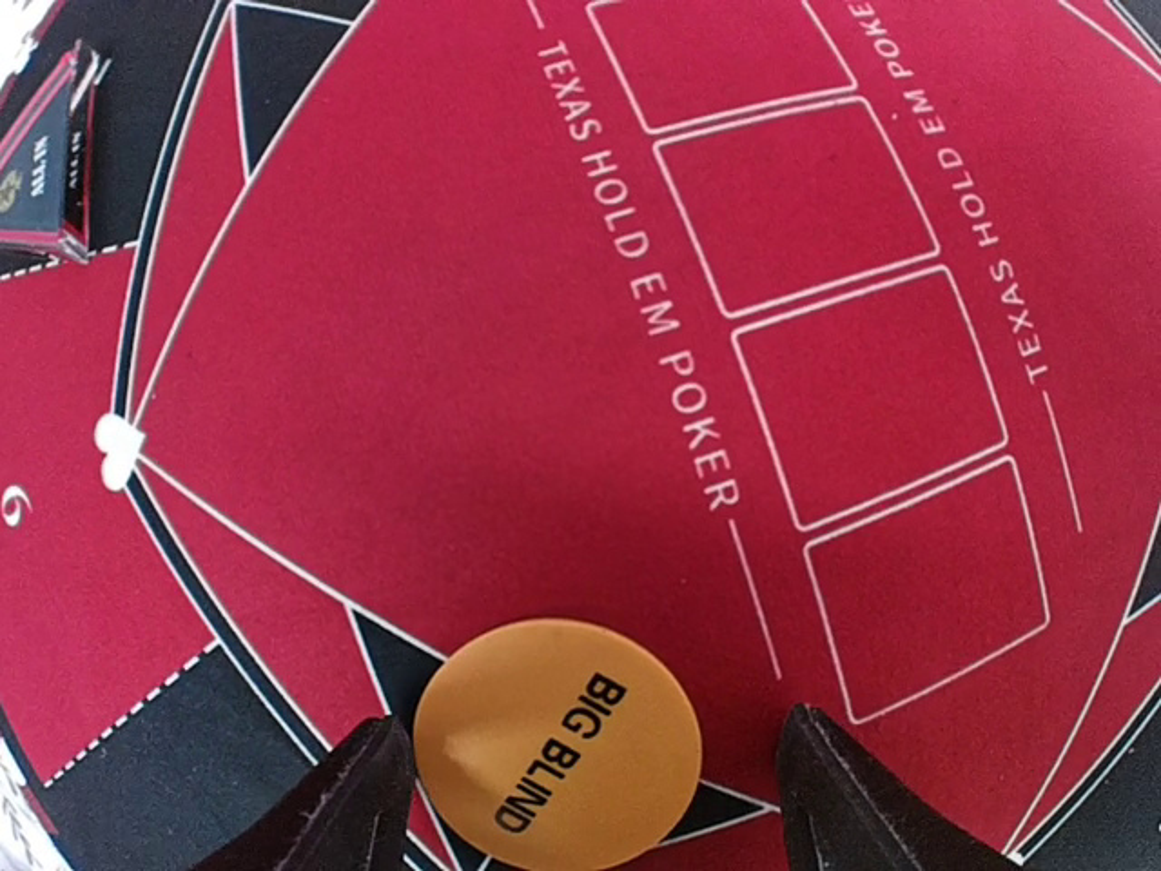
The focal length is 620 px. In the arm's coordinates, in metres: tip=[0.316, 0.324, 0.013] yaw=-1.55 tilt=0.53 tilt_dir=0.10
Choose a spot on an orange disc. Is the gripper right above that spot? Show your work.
Orange disc: at (557, 735)
Spot straight below the gripper: (592, 748)
Gap right in the picture ≈ -0.006 m
Gap up in the picture ≈ 0.003 m
Picture right, in the arm's axes = (cos(yaw), sin(yaw)) = (cos(-1.55), sin(-1.55)) = (0.021, -1.000)
Picture up, in the arm's axes = (-sin(yaw), cos(yaw)) = (1.000, 0.021)
Move = gap right × picture right + gap up × picture up = -0.006 × (0.021, -1.000) + 0.003 × (1.000, 0.021) = (0.003, 0.006) m
New position = tip + move = (0.316, 0.324) + (0.003, 0.006) = (0.319, 0.330) m
Length of the move = √(0.003² + 0.006²) = 0.007 m
Lined up (within 0.02 m)? 0.007 < 0.02, so yes
